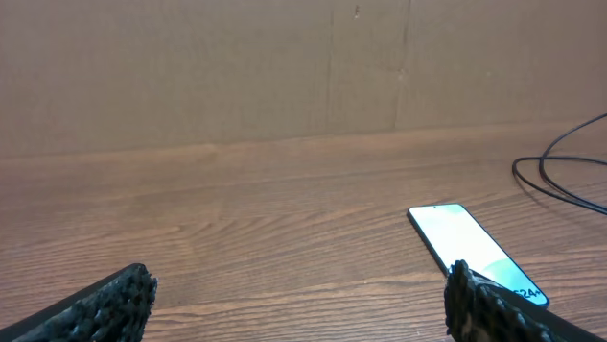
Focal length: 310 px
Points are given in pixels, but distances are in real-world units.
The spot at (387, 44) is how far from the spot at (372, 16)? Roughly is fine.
It comes to 6 cm.
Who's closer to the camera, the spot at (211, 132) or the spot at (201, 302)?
The spot at (201, 302) is nearer.
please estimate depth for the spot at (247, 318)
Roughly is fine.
Around 28 cm.
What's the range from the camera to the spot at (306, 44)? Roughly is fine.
Depth: 56 cm.
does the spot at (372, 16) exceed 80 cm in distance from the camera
No.
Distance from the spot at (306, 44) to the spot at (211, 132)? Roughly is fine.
About 24 cm.
